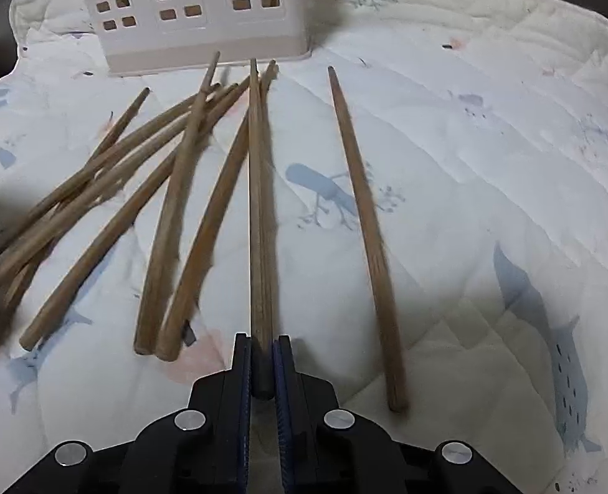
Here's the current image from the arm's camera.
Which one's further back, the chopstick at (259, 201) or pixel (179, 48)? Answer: Pixel (179, 48).
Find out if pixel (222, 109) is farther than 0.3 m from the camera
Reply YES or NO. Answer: NO.
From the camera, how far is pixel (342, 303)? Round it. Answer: 0.14 m.
